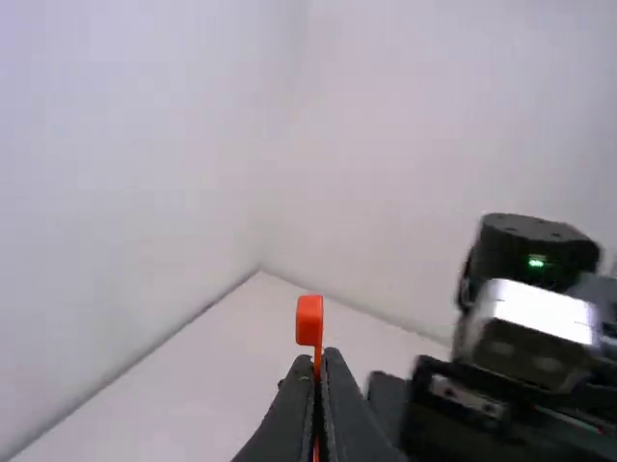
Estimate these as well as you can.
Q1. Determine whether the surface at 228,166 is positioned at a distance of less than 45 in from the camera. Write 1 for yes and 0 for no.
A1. 1

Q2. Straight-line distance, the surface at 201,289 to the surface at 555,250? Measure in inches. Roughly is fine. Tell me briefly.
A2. Around 27 in.

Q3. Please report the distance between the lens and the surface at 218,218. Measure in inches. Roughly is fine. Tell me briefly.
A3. Somewhere near 30 in.

